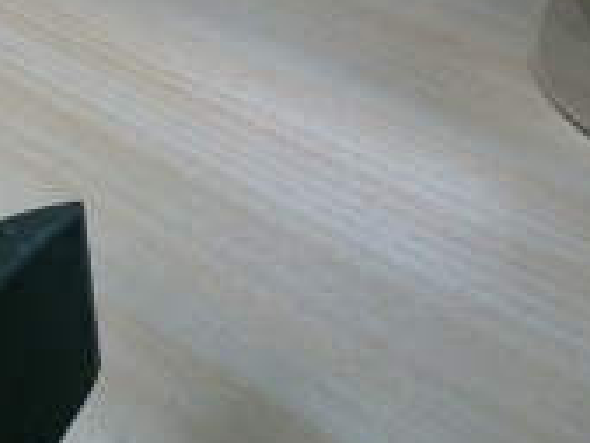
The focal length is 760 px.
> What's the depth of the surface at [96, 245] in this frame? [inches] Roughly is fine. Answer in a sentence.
Seen from the camera, the surface at [96, 245] lies at a depth of 5 in.
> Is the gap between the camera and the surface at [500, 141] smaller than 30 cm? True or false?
True.
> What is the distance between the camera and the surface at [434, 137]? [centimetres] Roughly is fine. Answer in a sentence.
The range from the camera to the surface at [434, 137] is 14 cm.
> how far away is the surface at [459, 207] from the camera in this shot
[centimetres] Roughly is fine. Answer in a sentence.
Relative to the camera, the surface at [459, 207] sits at a depth of 13 cm.
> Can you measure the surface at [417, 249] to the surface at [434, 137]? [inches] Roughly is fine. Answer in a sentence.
A string stretched from the surface at [417, 249] to the surface at [434, 137] would measure 1 in.
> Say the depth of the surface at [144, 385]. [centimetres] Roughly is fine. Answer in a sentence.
The z-distance from the camera to the surface at [144, 385] is 12 cm.
